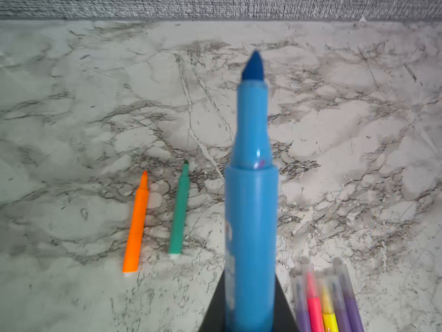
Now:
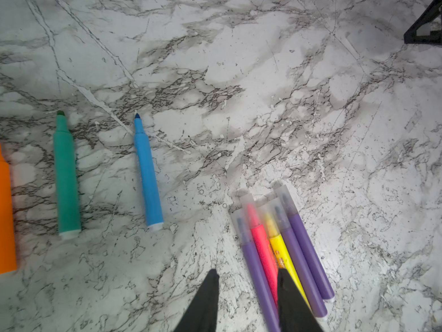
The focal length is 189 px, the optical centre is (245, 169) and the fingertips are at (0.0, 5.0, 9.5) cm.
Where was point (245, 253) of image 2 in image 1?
[298, 319]
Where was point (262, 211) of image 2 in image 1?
[320, 284]
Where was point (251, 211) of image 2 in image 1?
[309, 280]
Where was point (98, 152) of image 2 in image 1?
[202, 195]
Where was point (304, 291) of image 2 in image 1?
out of view
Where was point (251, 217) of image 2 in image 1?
[309, 286]
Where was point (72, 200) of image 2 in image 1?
[180, 230]
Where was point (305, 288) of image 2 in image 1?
out of view
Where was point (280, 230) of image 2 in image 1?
[334, 309]
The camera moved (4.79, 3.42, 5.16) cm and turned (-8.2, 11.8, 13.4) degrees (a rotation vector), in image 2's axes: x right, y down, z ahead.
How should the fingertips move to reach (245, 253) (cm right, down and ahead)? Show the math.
Same point in image 1: (298, 319)
Lens distortion: small
Without the rotation = (298, 319) rotated by (8.2, -11.8, -13.4) degrees = (281, 264)
Parallax in x = 281 − 245 = 36 px
Pixels from centre = 281 − 245 = 36 px
Depth = (focal length × move right − pixels from centre × move ahead) ÷ parallax = (189 × 4.79 − 36 × 5.16) ÷ 36 = (905.31 − 185.76) ÷ 36 = 719.55 ÷ 36 = 20.0 cm
Right of the camera ≈ 0.0 cm
Down from the camera ≈ 8.2 cm
Offset = (right, down, depth) − fingertips = (0.0, 8.2, 20.0) − (0.0, 5.0, 9.5) = (0.0, 3.2, 10.5) cm
If I closed now, would that point be between the fingertips? no
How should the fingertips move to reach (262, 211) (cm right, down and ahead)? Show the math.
Same point in image 1: (320, 284)
Lens distortion: small
Without the rotation = (320, 284) rotated by (8.2, -11.8, -13.4) degrees = (293, 231)
Parallax in x = 293 − 262 = 31 px
Pixels from centre = 293 − 245 = 48 px
Depth = (focal length × move right − pixels from centre × move ahead) ÷ parallax = (189 × 4.79 − 48 × 5.16) ÷ 31 = (905.31 − 247.68) ÷ 31 = 657.63 ÷ 31 = 21.2 cm
Right of the camera ≈ 1.9 cm
Down from the camera ≈ 4.4 cm
Offset = (right, down, depth) − fingertips = (1.9, 4.4, 21.2) − (0.0, 5.0, 9.5) = (1.9, -0.6, 11.7) cm
If I closed now, would that point be between the fingertips? no
